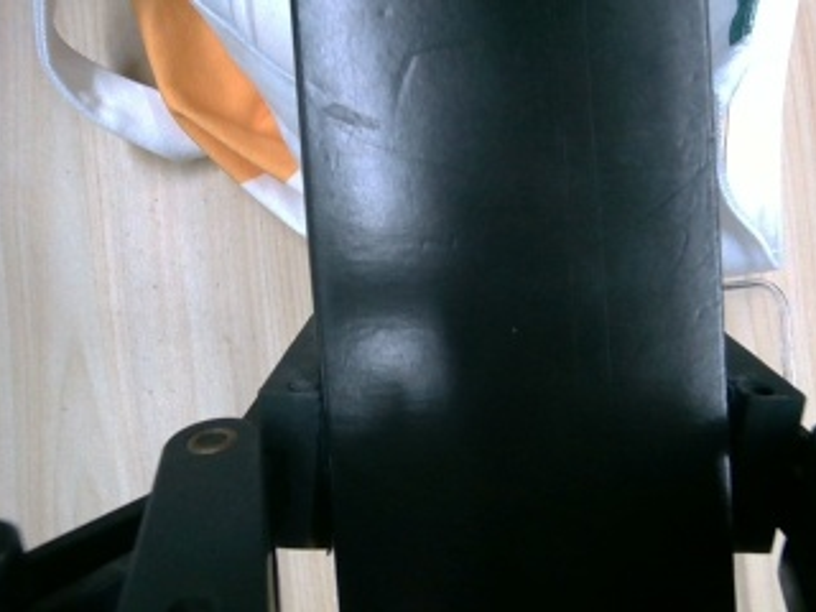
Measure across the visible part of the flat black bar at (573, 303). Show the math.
Physical span ≈ 5.1 cm
Opposite edges: (313, 314), (721, 297)
Apparent span = sqrt((721 - 313)^2 + (314 - 297)^2) = 408 px
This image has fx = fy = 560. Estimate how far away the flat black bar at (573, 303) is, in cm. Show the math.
Distance from the camera = focal length * physical span / apparent span = 560 * 5.1 / 408 = 7.0 cm
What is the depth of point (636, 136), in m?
0.067
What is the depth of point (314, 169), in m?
0.068
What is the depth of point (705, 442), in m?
0.070
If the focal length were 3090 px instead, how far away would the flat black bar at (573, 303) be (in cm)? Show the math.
Distance from the camera = focal length * physical span / apparent span = 3090 * 5.1 / 408 = 38.6 cm
